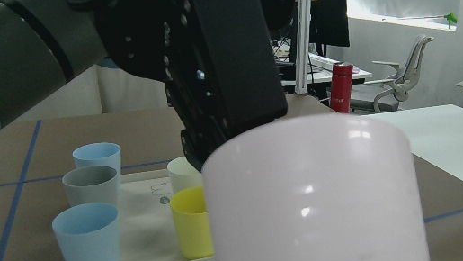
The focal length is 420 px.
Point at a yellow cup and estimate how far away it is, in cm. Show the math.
Position in the image: (189, 203)
Edges: (185, 189), (197, 257)
Size in pixels = √((197 - 185)² + (257 - 189)²) = 69 px
True size ≈ 9.6 cm
Distance = focal length × true size / size in pixels = 420 × 9.6 / 69 = 58.4 cm
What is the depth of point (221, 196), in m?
0.15
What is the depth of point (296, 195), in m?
0.13
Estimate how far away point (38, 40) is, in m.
0.28
